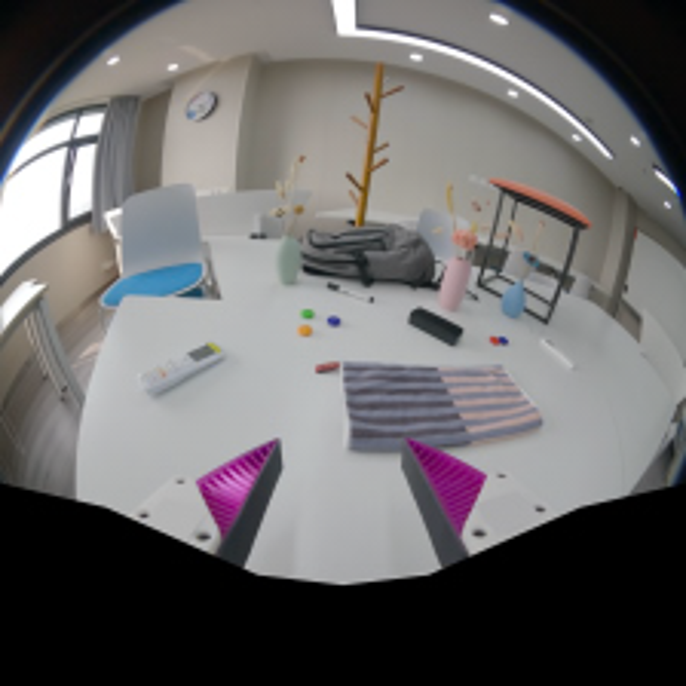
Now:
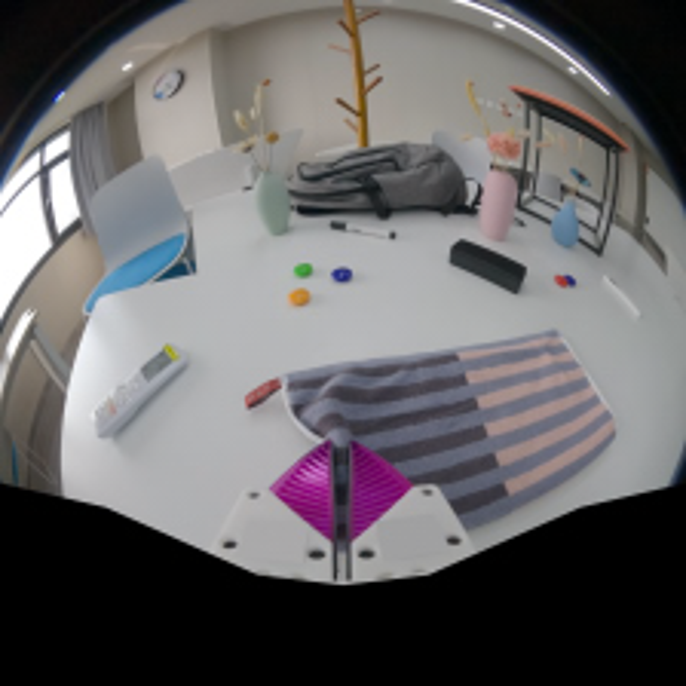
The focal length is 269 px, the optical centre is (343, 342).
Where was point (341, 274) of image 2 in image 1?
[333, 320]
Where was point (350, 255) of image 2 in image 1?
[340, 309]
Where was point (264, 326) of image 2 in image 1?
[281, 344]
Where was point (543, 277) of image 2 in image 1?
[479, 336]
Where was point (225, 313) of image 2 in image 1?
[251, 332]
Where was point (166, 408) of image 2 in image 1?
[207, 382]
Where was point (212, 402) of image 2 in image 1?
[245, 382]
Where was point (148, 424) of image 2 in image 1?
[190, 390]
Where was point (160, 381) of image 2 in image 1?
[204, 364]
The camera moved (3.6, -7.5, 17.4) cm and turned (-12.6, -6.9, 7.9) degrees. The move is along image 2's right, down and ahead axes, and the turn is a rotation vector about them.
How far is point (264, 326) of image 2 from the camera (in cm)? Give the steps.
In image 1: (281, 344)
Lens distortion: small
Without the rotation = (281, 344) rotated by (12.6, 6.9, -7.9) degrees = (310, 291)
Disparity in x = 310 - 264 = 46 px
Pixels from centre = 310 - 343 = -33 px
Depth = (focal length * move right - pixels from centre * move ahead) / disparity = (269 * 3.6 - (-33) * 17.4) / 46 = (968.4 - (-574.2)) / 46 = 1542.6 / 46 = 33.5 cm
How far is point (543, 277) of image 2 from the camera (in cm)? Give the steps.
In image 1: (479, 336)
Lens distortion: too large to triangulate
Depth by eye ~ 38.3 cm
